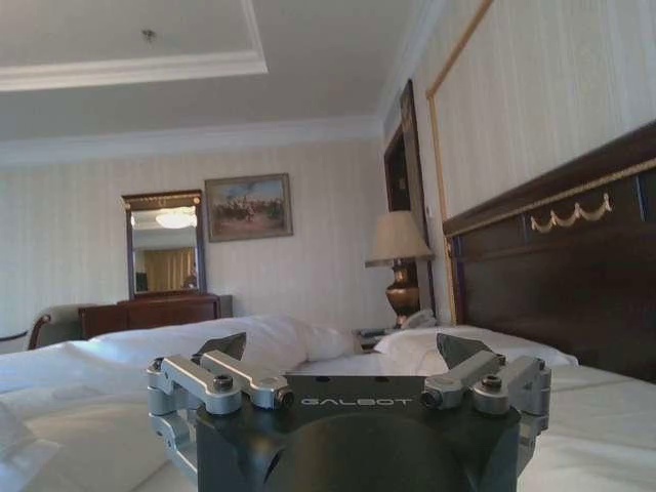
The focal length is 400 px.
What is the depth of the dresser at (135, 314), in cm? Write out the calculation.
Real size ~ 118.5 cm
Endpoints: (80, 323), (231, 300)
Size in the image = sqrt((231 - 80)**2 + (323 - 300)**2) = 153 px
Distance = focal length * real size / size in the image = 400 * 118.5 / 153 = 309.8 cm
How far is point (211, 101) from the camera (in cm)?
321.4
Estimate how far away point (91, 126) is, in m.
3.451
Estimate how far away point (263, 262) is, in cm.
366.0
